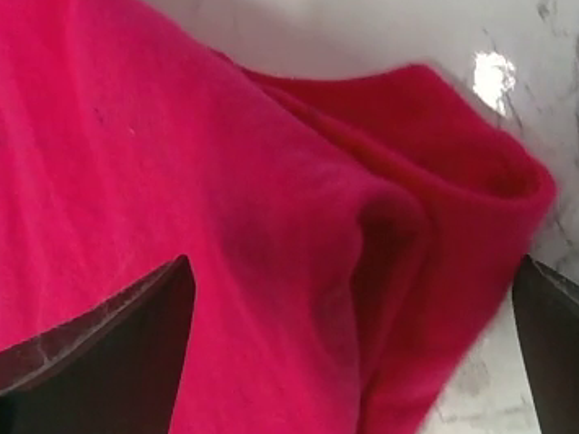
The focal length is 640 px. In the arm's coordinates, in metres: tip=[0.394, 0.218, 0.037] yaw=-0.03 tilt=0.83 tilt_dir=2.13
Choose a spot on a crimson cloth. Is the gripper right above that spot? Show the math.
Crimson cloth: pixel (67, 147)
Where the gripper would land: (352, 278)
Error right in the picture ≈ -0.095 m
Error up in the picture ≈ 0.025 m
Picture right, in the arm's axes = (cos(yaw), sin(yaw)) = (cos(-0.03), sin(-0.03)) = (1.000, -0.030)
Picture up, in the arm's axes = (-sin(yaw), cos(yaw)) = (0.030, 1.000)
Move = error right × picture right + error up × picture up = -0.095 × (1.000, -0.030) + 0.025 × (0.030, 1.000) = (-0.094, 0.028) m
Target = tip + move = (0.394, 0.218) + (-0.094, 0.028) = (0.300, 0.246) m
Distance to move = √((-0.094)² + 0.028²) = 0.098 m
Lined up (within 0.02 m)? 0.098 ≥ 0.02, so no
